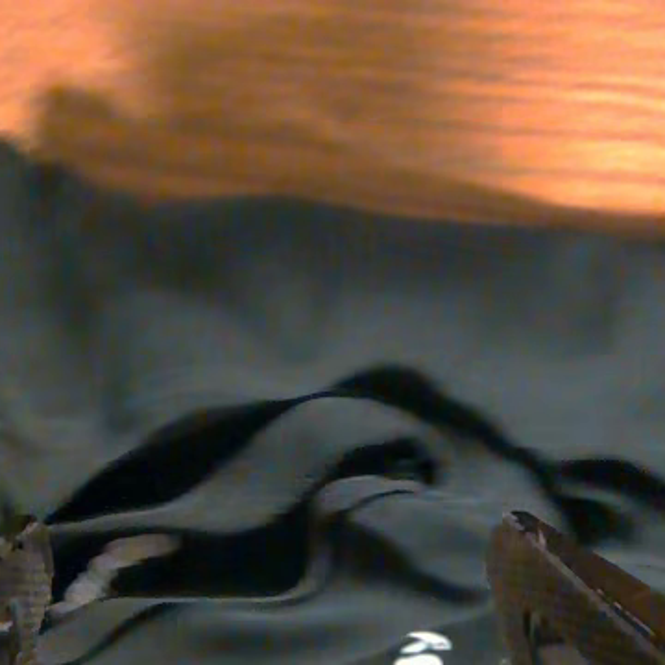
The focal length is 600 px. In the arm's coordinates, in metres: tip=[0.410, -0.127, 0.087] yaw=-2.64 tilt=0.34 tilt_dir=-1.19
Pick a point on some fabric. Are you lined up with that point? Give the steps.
Fabric: at (10, 320)
Where the gripper would land: (254, 405)
Offset right in the picture ≈ -0.075 m
Offset up in the picture ≈ 0.026 m
Picture right, in the arm's axes = (cos(yaw), sin(yaw)) = (cos(-2.64), sin(-2.64)) = (-0.877, -0.481)
Picture up, in the arm's axes = (-sin(yaw), cos(yaw)) = (0.481, -0.877)
Move = offset right · picture right + offset up · picture up = -0.075 · (-0.877, -0.481) + 0.026 · (0.481, -0.877) = (0.078, 0.013) m
Target = tip + move = (0.410, -0.127) + (0.078, 0.013) = (0.488, -0.114) m
Length of the move = √(0.078² + 0.013²) = 0.079 m
Lined up (within 0.02 m)? 0.079 ≥ 0.02, so no
